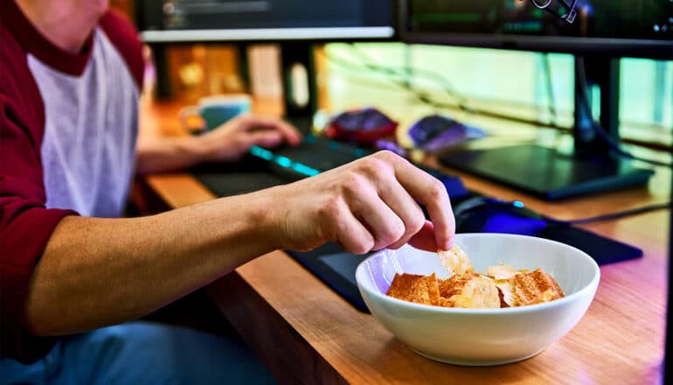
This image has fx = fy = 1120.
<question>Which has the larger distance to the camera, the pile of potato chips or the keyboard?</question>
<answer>The keyboard is more distant.</answer>
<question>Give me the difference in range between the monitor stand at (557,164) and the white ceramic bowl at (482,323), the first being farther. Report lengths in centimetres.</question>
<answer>About 50.3 cm further away.</answer>
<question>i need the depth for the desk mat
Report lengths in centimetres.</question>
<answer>Roughly 110.1 cm from the viewpoint.</answer>
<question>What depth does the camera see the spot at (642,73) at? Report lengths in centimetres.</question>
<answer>173.4 cm or so.</answer>
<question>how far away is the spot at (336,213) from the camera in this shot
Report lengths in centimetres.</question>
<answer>Close to 95.9 cm.</answer>
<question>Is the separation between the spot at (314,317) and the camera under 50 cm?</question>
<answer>no</answer>
